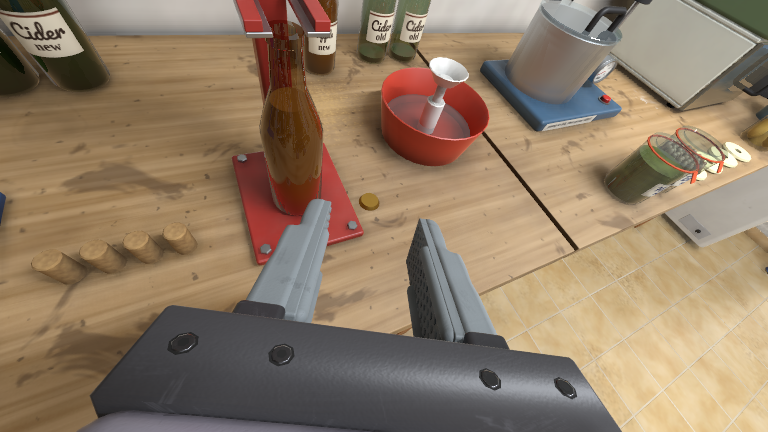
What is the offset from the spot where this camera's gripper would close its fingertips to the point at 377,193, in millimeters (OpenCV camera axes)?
(-3, -44, 297)

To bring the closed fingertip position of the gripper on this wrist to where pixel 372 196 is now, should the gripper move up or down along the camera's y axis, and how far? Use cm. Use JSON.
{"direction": "up", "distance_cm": 3.8}

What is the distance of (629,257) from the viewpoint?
1.664 m

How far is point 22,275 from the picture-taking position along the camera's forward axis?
0.299 meters

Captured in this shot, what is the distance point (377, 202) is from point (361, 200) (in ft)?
0.079

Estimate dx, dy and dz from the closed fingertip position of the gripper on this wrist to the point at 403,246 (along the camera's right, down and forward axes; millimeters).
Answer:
(35, 34, 255)

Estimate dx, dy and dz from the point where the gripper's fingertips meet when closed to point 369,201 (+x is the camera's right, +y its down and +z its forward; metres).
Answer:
(-0.015, -0.030, 0.278)

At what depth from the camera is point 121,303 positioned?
303 mm

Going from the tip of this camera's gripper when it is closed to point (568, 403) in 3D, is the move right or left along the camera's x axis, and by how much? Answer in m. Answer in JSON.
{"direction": "right", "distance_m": 0.045}

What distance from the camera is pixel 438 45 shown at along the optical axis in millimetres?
757

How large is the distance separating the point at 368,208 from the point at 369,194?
24 mm

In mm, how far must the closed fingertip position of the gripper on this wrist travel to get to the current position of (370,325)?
224

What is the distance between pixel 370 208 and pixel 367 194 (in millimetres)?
24

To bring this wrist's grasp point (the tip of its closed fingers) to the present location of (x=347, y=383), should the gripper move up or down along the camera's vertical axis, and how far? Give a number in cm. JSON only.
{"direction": "down", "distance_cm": 2.2}

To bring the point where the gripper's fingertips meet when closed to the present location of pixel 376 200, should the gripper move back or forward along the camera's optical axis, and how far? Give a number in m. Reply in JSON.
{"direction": "forward", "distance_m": 0.282}

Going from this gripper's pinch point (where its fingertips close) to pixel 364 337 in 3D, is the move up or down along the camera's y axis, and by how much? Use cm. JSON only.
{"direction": "down", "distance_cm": 1.8}

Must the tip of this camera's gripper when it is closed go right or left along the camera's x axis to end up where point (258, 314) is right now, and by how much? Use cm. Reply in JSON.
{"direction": "left", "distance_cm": 2.5}

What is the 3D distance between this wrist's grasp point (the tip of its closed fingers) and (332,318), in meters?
0.221

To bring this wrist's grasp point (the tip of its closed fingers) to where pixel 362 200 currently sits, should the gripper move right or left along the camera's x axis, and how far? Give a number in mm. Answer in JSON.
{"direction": "left", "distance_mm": 25}

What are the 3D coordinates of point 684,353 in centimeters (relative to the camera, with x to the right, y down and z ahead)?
(144.9, 66.3, 139.4)
